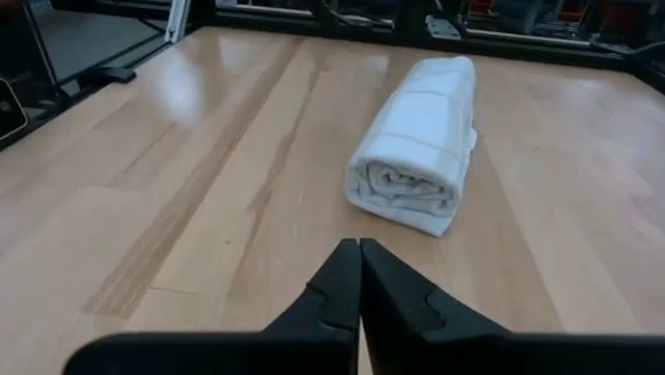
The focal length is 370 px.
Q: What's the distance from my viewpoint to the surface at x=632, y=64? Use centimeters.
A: It's roughly 60.3 cm from the lens.
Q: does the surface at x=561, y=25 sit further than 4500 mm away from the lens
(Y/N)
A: N.
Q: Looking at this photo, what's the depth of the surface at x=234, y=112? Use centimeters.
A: Estimated at 38.8 cm.
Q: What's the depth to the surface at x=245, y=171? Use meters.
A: Depth: 0.305 m.
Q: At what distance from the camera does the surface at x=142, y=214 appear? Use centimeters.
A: Estimated at 25.6 cm.
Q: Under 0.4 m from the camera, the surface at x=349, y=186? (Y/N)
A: Y.
